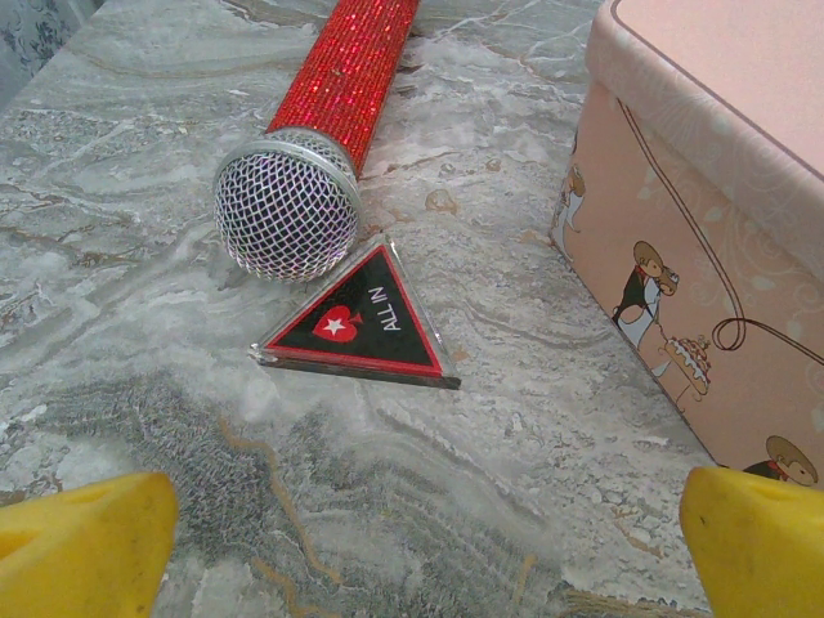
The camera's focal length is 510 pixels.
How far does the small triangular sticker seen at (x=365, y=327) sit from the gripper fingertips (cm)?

8.4 cm

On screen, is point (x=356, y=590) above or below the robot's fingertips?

below

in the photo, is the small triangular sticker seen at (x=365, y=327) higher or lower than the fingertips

higher

